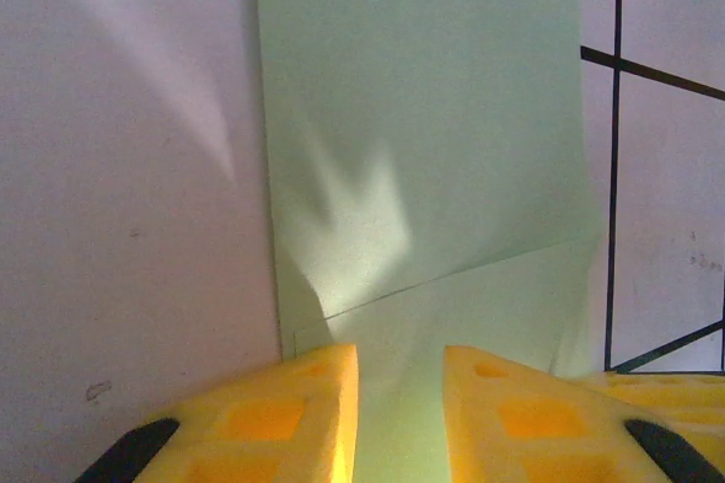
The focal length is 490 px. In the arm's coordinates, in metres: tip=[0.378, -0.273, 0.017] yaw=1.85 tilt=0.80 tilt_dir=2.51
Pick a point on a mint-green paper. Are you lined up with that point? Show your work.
Mint-green paper: pixel (419, 15)
Going straight down, the gripper lands at: (375, 357)
Error right in the image ≈ 0.010 m
Error up in the image ≈ 0.071 m
Image right, in the arm's axes = (cos(yaw), sin(yaw)) = (cos(1.85), sin(1.85)) = (-0.276, 0.961)
Image up, in the arm's axes = (-sin(yaw), cos(yaw)) = (-0.961, -0.276)
Move = error right · image right + error up · image up = 0.010 · (-0.276, 0.961) + 0.071 · (-0.961, -0.276) = (-0.071, -0.010) m
New position = tip + move = (0.378, -0.273) + (-0.071, -0.010) = (0.307, -0.283) m
Length of the move = √((-0.071)² + (-0.010)²) = 0.072 m
Lined up (within 0.02 m)? 0.072 ≥ 0.02, so no
